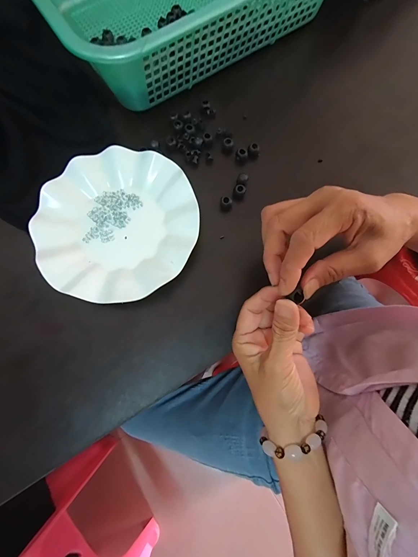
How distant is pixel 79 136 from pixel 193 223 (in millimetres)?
183

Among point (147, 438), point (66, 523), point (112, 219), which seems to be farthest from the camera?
point (66, 523)

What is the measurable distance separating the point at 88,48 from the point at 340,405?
43.5 centimetres

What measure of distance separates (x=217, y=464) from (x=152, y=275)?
0.373 metres

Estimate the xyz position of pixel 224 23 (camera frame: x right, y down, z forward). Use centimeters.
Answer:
(1.8, -28.6, 29.5)

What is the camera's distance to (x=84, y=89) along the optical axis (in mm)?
328

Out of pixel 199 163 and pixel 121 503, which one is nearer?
pixel 199 163

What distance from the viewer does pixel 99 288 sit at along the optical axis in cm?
29.2

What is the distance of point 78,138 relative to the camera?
326 millimetres

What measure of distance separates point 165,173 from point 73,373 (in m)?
0.253

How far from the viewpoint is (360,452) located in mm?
211

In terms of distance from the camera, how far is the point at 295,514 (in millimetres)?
244

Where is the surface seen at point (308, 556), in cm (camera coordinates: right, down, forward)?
(9.3, 25.8, 24.4)

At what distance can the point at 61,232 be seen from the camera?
1.009 feet

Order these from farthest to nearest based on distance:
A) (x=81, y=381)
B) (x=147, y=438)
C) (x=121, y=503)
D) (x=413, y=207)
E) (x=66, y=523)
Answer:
(x=121, y=503) → (x=66, y=523) → (x=147, y=438) → (x=81, y=381) → (x=413, y=207)

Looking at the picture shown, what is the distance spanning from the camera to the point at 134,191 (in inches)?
12.79

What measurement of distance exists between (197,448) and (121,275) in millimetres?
357

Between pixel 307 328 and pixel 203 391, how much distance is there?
0.351 meters

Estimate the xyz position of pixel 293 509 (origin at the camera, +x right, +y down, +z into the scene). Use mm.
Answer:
(78, 214, 244)

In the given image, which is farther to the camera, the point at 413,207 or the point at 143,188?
the point at 143,188

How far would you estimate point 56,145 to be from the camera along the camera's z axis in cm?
31.3

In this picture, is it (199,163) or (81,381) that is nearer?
(81,381)

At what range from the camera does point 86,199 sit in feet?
1.050
